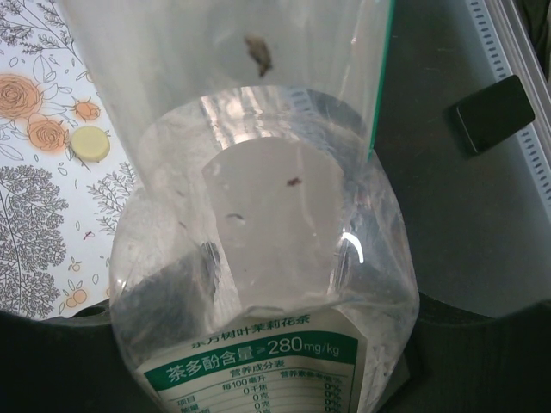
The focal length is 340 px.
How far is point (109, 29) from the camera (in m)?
0.301
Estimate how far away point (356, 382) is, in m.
0.084
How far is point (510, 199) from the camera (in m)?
0.503
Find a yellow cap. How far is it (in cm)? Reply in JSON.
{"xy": [90, 143], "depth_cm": 29.7}
